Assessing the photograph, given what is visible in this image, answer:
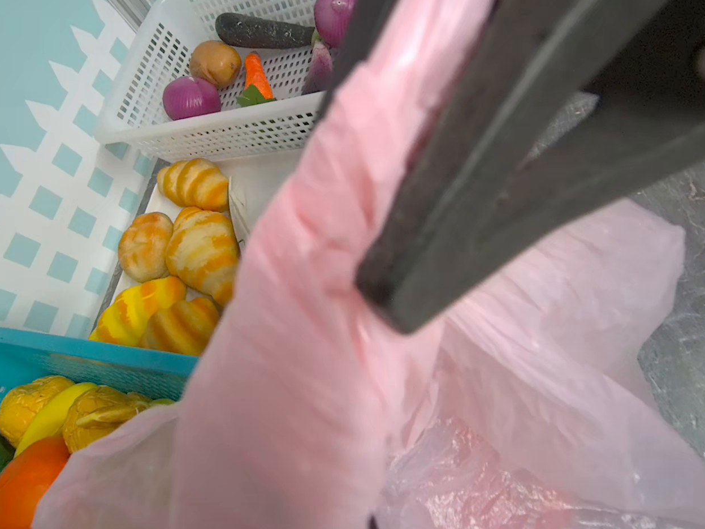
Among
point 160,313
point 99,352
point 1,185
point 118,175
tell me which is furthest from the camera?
point 118,175

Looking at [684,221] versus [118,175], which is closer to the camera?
[684,221]

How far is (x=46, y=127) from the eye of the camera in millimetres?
427

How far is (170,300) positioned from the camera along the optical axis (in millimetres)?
391

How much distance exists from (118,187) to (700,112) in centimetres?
61.4

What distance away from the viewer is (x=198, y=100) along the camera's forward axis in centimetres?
46.7

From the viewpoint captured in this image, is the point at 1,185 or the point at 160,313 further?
the point at 1,185

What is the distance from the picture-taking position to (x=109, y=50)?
0.50m

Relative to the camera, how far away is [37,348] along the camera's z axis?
319mm

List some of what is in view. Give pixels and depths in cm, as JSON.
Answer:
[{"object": "blue basket", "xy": [52, 345], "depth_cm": 31.3}]

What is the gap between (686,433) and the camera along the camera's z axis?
260 millimetres

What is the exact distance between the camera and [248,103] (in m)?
0.41

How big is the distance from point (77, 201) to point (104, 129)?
108mm

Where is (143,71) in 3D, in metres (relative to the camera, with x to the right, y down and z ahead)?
(-0.287, -0.247, 0.478)

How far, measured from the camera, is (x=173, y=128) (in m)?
0.37

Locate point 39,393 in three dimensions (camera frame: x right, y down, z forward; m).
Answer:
(-0.313, 0.120, 0.361)

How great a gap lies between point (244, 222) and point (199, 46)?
314mm

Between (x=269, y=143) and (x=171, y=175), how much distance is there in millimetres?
137
